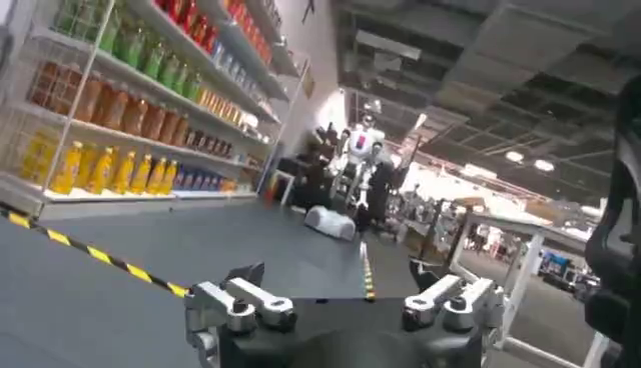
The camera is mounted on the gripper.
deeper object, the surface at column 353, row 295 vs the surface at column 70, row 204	The surface at column 353, row 295.
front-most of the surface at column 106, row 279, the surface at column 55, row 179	The surface at column 106, row 279.
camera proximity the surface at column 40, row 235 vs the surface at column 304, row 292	The surface at column 40, row 235.
